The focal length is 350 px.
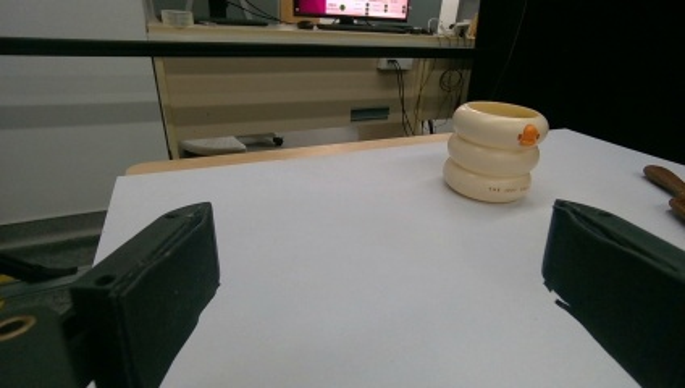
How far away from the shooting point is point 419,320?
9.50 inches

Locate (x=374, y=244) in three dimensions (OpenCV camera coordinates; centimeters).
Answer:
(2.8, 4.6, 32.0)

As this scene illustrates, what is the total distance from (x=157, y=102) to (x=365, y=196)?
118.2cm

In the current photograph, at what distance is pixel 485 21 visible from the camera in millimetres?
1460

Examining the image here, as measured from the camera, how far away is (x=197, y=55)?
3.395ft

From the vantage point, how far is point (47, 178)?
1251mm

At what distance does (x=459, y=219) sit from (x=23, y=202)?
5.089ft

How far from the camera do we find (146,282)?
0.061m

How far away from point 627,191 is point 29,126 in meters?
1.606

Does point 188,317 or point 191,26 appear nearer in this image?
point 188,317

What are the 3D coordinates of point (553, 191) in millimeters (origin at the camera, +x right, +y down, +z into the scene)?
(270, -3, 449)

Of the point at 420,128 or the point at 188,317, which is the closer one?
the point at 188,317

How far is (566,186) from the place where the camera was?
1.512 feet

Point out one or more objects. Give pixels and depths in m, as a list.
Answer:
- cream ribbed cup [495, 149]: 0.377 m

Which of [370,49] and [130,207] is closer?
[130,207]

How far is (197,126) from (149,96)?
0.210 meters

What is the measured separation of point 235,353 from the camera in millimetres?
210

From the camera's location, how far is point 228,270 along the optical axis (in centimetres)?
27.7
